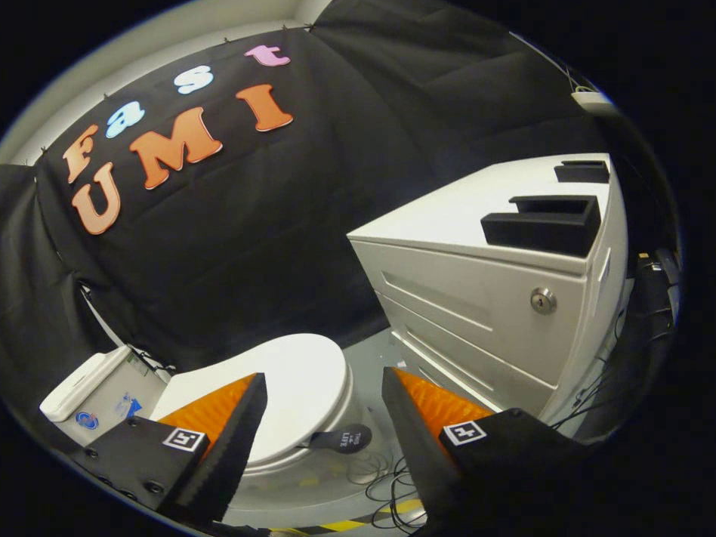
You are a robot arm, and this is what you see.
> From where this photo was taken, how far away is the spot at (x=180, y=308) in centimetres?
95.2
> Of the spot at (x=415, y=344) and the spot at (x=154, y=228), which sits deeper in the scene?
spot at (x=154, y=228)
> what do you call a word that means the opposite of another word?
an antonym
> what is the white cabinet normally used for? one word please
storage
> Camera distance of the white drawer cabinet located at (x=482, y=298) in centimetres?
19.4
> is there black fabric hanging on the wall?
yes, there is
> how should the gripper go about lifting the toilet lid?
gently, by the dark tab
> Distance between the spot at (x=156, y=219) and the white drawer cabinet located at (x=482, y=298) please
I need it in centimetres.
117.7
